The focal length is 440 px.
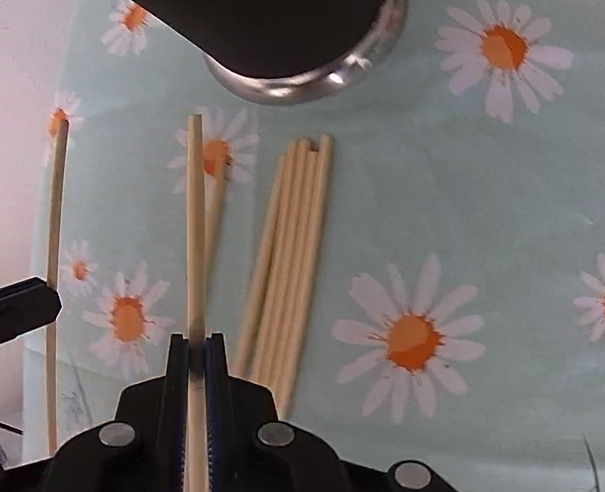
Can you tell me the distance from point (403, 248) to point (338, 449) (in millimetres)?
91

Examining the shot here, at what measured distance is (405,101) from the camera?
0.186 meters

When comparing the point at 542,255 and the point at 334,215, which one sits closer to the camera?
the point at 542,255

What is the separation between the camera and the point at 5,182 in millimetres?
1208

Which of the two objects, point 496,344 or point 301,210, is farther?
point 301,210

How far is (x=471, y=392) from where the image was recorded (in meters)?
0.165

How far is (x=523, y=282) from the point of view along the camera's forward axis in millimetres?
162

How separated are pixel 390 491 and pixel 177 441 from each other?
4.1 cm

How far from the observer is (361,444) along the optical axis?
0.179 m

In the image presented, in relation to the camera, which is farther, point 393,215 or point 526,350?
point 393,215

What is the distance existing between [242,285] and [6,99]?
143.9 centimetres

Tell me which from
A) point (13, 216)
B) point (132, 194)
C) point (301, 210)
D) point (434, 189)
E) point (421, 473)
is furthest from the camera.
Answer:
point (13, 216)

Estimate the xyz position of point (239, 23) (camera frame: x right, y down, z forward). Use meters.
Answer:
(-0.020, -0.085, 0.152)

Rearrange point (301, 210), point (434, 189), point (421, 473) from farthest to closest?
1. point (301, 210)
2. point (434, 189)
3. point (421, 473)

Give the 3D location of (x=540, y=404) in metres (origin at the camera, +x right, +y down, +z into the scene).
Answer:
(0.100, 0.062, 0.153)

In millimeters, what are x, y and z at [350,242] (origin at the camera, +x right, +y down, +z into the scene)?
(21, -2, 191)

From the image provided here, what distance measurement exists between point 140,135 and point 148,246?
68 millimetres

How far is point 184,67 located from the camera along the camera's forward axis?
235 mm

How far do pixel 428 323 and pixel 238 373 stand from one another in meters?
0.091

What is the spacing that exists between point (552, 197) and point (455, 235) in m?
0.046

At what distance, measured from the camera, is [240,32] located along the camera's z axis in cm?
15.8

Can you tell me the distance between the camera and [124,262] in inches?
9.39

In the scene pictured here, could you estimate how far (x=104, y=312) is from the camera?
241 mm
